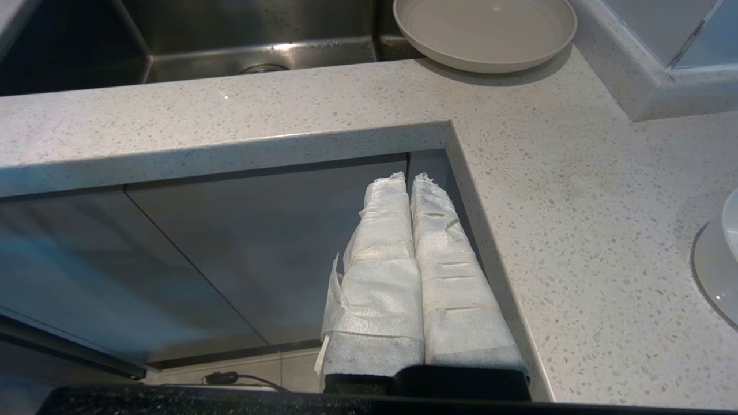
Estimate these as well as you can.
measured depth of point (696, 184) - 30.3 centimetres
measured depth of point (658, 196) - 29.7 centimetres
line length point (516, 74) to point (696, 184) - 19.0 centimetres
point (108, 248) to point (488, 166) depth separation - 17.4 centimetres
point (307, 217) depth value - 48.5 centimetres
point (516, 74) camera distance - 39.1 centimetres
